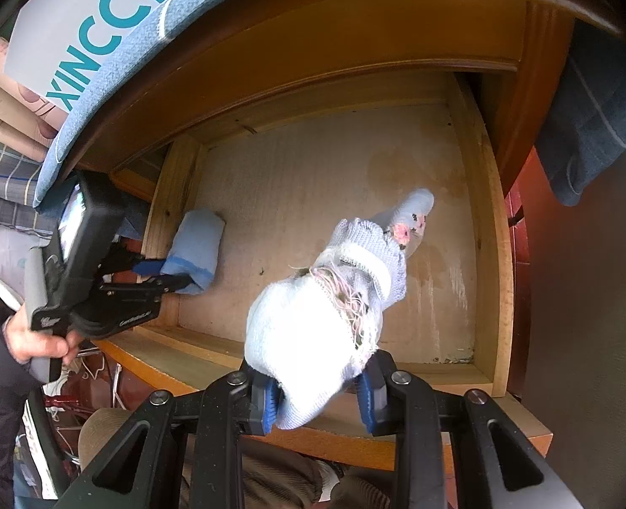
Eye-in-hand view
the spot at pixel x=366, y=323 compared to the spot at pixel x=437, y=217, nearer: The spot at pixel x=366, y=323
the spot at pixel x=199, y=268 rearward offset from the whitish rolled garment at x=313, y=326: 18.1 cm
